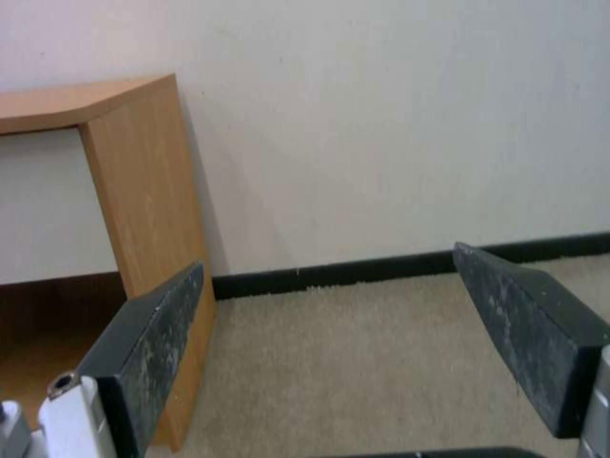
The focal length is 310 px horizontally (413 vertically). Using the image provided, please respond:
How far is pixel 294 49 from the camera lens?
0.649 m

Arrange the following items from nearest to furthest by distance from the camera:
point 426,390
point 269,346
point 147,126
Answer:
point 147,126, point 426,390, point 269,346

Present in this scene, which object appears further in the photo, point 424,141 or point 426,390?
point 424,141

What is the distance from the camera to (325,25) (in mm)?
636

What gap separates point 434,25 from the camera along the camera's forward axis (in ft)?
2.117

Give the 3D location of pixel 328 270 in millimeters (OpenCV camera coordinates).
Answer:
(57, 82, 846)

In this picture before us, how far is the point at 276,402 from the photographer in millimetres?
620

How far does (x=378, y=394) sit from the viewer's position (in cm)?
62.3

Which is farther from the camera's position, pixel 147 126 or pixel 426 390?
pixel 426 390

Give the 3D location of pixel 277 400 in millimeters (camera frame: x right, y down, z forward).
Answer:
(-59, 256, 625)

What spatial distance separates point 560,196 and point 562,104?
0.185 metres

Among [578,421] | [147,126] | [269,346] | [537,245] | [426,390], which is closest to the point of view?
[578,421]

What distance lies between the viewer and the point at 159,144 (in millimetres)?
543

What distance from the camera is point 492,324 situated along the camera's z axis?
10.2cm

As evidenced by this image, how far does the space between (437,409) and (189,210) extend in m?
0.576

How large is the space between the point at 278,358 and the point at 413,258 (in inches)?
16.26

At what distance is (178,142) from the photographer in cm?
63.0

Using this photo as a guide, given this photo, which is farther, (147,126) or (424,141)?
(424,141)

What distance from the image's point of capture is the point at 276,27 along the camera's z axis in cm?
63.2

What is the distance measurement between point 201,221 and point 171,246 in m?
0.171

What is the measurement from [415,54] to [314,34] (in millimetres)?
218

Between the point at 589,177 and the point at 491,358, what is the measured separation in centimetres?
45.9

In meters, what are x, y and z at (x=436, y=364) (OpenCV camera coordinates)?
(0.272, 0.213, 0.658)
